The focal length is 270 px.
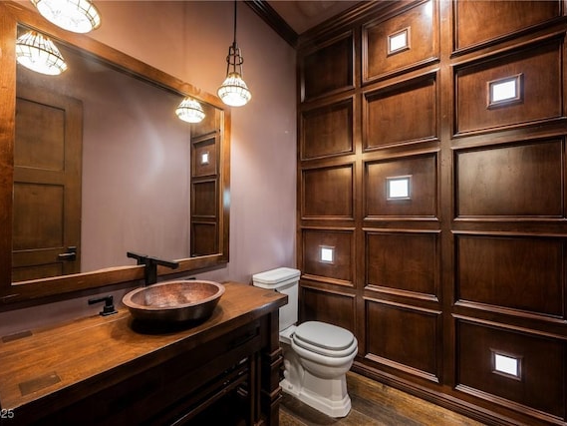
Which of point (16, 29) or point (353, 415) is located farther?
point (353, 415)

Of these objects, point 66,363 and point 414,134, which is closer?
point 66,363

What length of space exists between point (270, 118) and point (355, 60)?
80 cm

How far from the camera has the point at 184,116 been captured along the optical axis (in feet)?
5.15

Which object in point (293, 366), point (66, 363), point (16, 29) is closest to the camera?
point (66, 363)

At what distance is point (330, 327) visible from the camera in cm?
189

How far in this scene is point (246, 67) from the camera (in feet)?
6.41

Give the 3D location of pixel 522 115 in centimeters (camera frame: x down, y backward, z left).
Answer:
(-55, -155, -135)

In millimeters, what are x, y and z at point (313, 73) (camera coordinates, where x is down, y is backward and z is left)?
(-1249, -2399, -263)

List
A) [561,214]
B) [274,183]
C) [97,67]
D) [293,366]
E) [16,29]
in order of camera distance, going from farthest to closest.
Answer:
[274,183], [293,366], [561,214], [97,67], [16,29]

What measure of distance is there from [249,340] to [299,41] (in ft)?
8.11

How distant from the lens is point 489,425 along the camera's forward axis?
1598 millimetres

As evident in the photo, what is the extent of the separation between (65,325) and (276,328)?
0.92 meters

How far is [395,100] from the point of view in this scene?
197cm

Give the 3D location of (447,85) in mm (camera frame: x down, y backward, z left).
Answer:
(-821, -1747, -1055)

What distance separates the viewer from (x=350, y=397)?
5.96ft

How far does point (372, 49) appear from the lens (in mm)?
2062

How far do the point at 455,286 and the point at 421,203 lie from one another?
1.89 feet

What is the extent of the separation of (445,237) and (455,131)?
68cm

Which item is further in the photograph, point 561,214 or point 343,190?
point 343,190

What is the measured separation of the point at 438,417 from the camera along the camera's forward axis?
5.43ft

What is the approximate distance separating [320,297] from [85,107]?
2.05 m

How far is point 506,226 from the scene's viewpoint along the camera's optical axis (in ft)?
5.20
